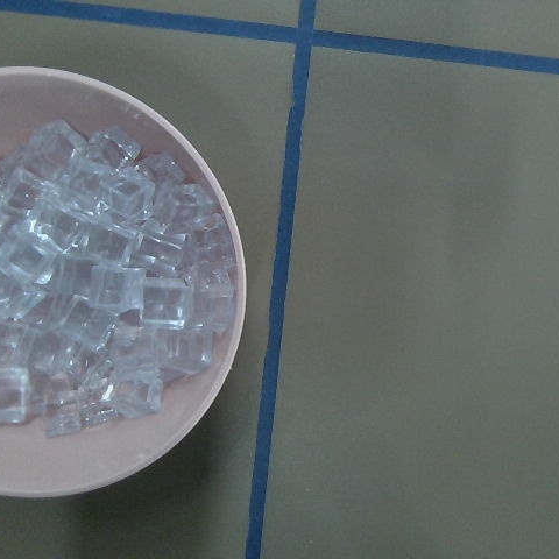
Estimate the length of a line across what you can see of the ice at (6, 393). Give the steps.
Actual size ≈ 3.1 cm
Edges: (6, 367), (6, 423)
Size in the image = 423 − 367 = 56 px
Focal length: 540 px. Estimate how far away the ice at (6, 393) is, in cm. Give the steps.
Distance from the camera = focal length × actual size ÷ size in the image = 540 × 3.1 ÷ 56 = 29.9 cm
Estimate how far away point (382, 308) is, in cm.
35.8
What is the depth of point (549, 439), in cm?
36.8
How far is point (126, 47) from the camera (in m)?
0.342
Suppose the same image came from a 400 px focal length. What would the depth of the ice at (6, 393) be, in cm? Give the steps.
Distance from the camera = focal length × actual size ÷ size in the image = 400 × 3.1 ÷ 56 = 22.1 cm
